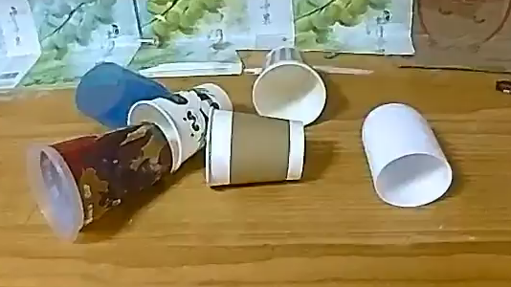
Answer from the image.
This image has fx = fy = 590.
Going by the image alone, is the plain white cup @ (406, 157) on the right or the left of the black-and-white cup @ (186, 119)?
right
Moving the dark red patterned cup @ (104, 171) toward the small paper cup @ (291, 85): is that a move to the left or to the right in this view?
right
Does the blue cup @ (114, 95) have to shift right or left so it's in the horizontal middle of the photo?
right
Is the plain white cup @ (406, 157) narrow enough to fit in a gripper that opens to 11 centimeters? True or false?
true
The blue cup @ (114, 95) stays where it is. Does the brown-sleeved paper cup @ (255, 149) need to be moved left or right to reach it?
left
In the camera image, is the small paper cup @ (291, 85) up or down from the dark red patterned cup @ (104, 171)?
up
